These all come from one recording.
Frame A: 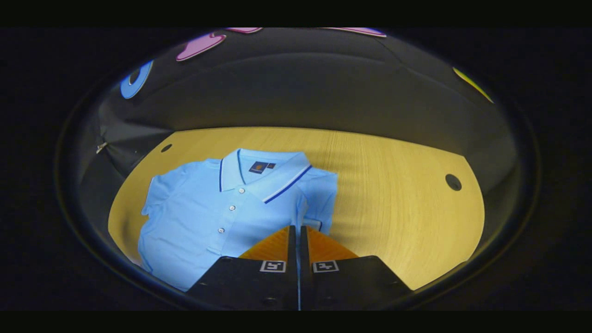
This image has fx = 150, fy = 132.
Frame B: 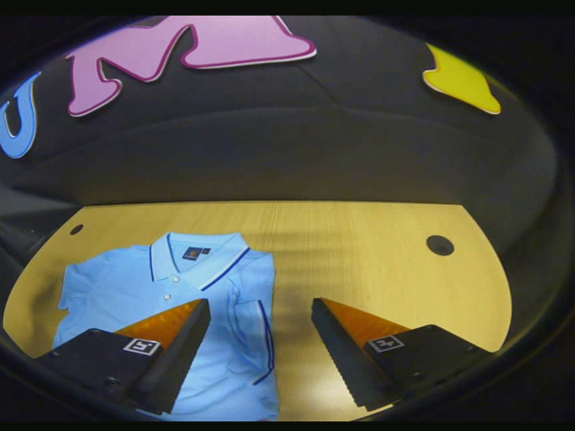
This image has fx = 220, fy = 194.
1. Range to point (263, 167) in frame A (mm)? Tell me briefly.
It's about 267 mm away.
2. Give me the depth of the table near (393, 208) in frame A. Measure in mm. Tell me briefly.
Approximately 189 mm.
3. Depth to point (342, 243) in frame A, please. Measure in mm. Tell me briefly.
It's roughly 165 mm from the lens.
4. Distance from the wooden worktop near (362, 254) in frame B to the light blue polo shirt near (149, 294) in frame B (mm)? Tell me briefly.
~333 mm
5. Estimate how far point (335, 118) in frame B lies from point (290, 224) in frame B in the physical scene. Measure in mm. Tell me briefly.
About 216 mm.
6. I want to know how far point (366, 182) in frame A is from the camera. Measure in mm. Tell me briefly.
That's 230 mm.
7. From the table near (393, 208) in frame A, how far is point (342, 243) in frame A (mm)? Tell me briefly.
~103 mm
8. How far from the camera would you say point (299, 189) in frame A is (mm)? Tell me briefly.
I'd estimate 225 mm.
